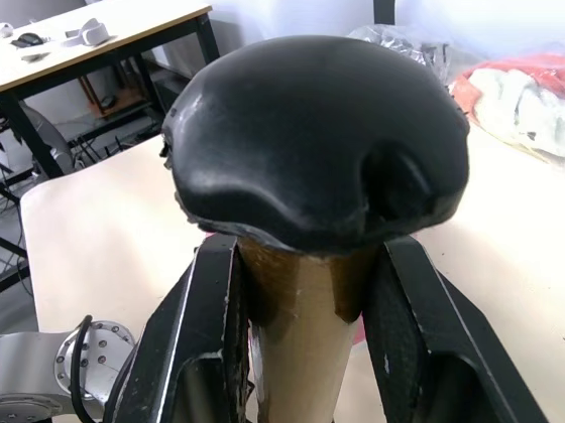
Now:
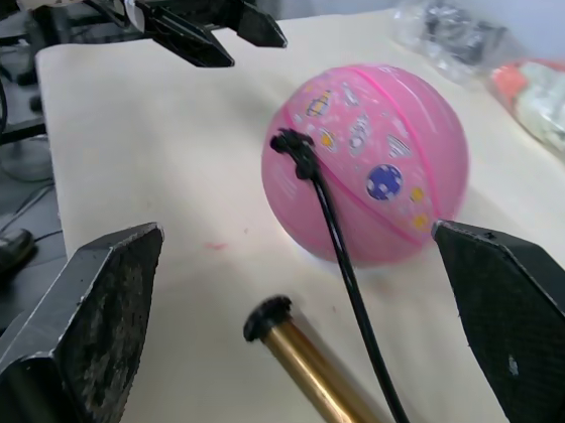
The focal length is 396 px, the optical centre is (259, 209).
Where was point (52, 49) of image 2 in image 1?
[35, 190]
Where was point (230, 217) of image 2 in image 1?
hidden
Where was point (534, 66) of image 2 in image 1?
[482, 73]
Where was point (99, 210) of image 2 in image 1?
hidden
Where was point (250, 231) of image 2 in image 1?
hidden
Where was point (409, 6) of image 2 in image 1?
hidden
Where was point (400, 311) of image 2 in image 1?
hidden
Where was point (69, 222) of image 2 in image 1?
hidden
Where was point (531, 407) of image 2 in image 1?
on the gripper
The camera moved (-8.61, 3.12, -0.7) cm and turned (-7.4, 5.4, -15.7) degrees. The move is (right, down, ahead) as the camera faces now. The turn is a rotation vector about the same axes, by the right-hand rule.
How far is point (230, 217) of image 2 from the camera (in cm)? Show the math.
Match in image 1: hidden, so can't triangulate
Estimated depth ≈ 41.0 cm
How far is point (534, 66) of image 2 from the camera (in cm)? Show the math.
Match in image 1: (482, 73)
Lens distortion: too large to triangulate
Estimated depth ≈ 58.6 cm
